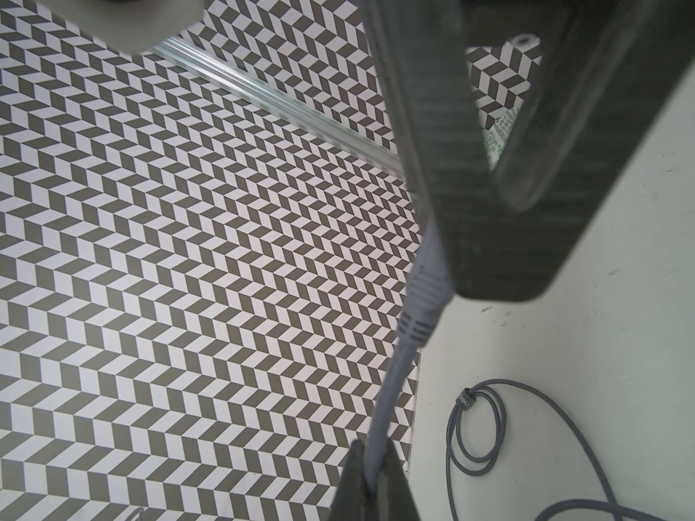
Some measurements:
Prompt: Looking at this photo, what's the depth of the surface at (202, 420)? Tell me briefly.
Response: The surface at (202, 420) sits about 37.8 cm away.

Prompt: Compared to the surface at (637, 500), how much farther from the lens is the surface at (492, 354)? Tell me briefly.
Response: 16.4 cm.

Prompt: how far between the surface at (15, 447) and the surface at (637, 500)
Tell me briefly.
Response: Looks like 57.3 cm.

Prompt: which is nearer, the surface at (550, 445) or the surface at (130, 477)
Tell me briefly.
Response: The surface at (550, 445), I think.

